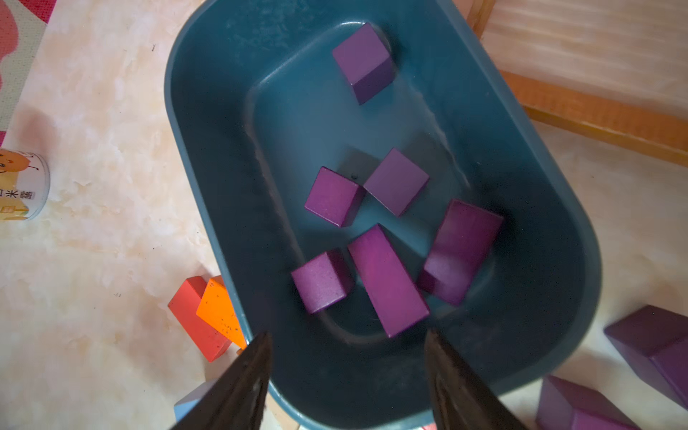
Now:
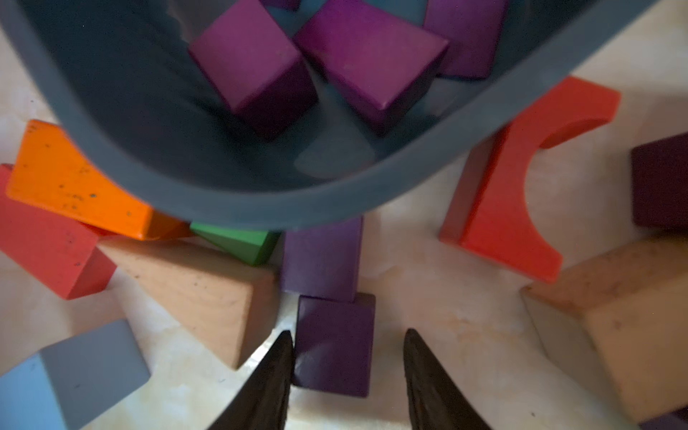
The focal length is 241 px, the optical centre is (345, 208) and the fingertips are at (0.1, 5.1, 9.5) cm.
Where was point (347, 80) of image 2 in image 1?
[370, 299]
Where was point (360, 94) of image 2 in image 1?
[378, 318]
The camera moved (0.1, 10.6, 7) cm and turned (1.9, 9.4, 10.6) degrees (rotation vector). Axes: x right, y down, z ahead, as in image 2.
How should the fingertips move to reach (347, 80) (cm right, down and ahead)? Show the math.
In image 1: (370, 299)
Lens distortion: small, but non-square pixels can throw off triangulation
Estimated depth ≈ 9.0 cm
Right of the camera ≈ 0.1 cm
Down from the camera ≈ -4.4 cm
From the fingertips = (right, down, depth) − fingertips = (0.1, -4.4, 9.0) − (0.1, 5.1, 9.5) = (0.0, -9.5, -0.5) cm
Would closing now pinch that exact spot? no
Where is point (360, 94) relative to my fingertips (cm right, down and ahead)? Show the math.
In image 1: (378, 318)
Lens distortion: small, but non-square pixels can throw off triangulation
Estimated depth ≈ 8.7 cm
Right of the camera ≈ 0.6 cm
Down from the camera ≈ -3.8 cm
From the fingertips = (right, down, depth) − fingertips = (0.6, -3.8, 8.7) − (0.1, 5.1, 9.5) = (0.5, -8.9, -0.8) cm
Would closing now pinch that exact spot? no
